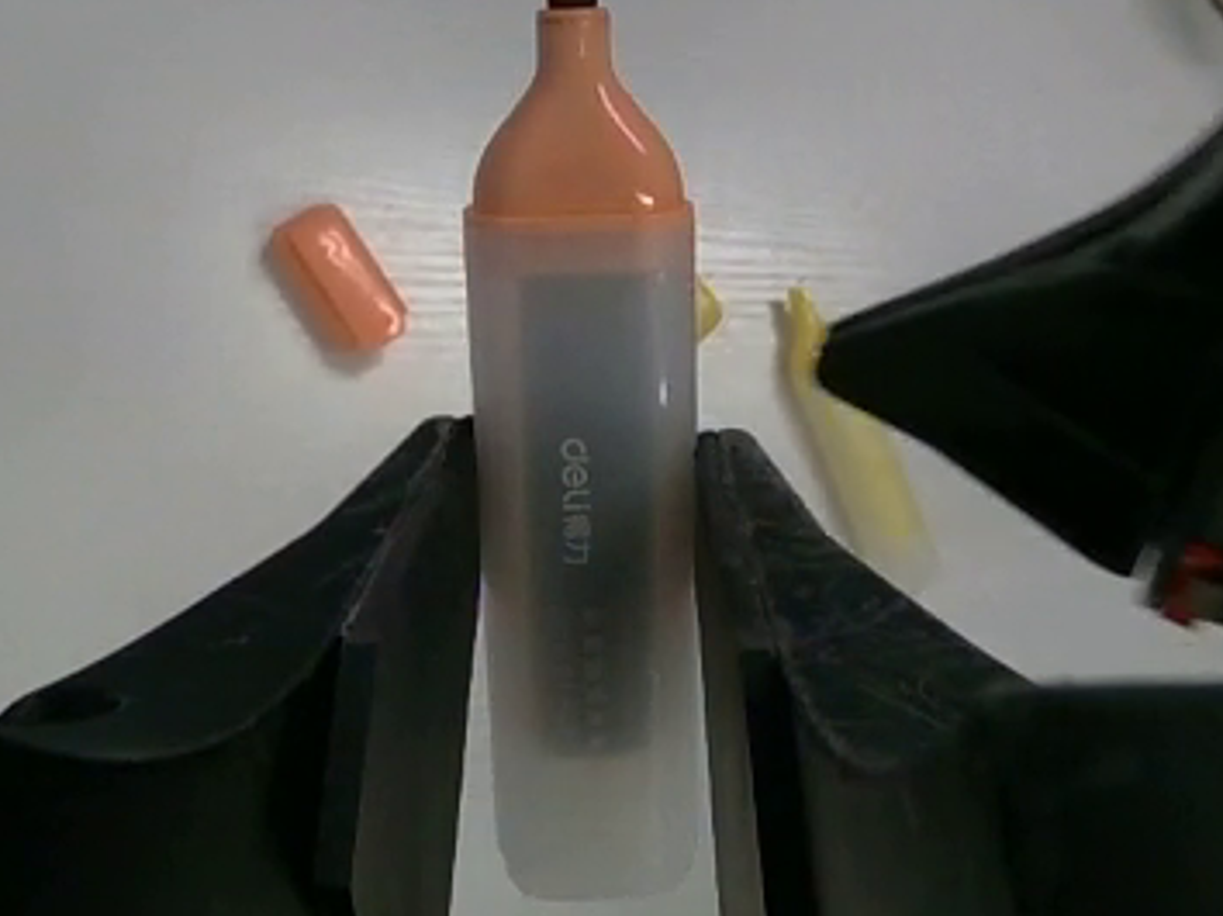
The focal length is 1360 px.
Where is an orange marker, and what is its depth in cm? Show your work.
Location: (582, 219)
Edges: (478, 425), (692, 425)
Apparent size = 692 - 478 = 214 px
Physical size ~ 2.2 cm
Depth = focal length * physical size / apparent size = 1360 * 2.2 / 214 = 14.0 cm
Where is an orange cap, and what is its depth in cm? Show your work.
Location: (336, 285)
Edges: (293, 215), (377, 346)
Apparent size = sqrt((377 - 293)**2 + (346 - 215)**2) = 156 px
Physical size ~ 4.2 cm
Depth = focal length * physical size / apparent size = 1360 * 4.2 / 156 = 36.6 cm
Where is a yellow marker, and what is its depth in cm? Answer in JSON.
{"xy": [858, 461], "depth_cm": 41.8}
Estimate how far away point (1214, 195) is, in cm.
22.8
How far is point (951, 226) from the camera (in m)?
0.47
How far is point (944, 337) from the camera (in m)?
0.27
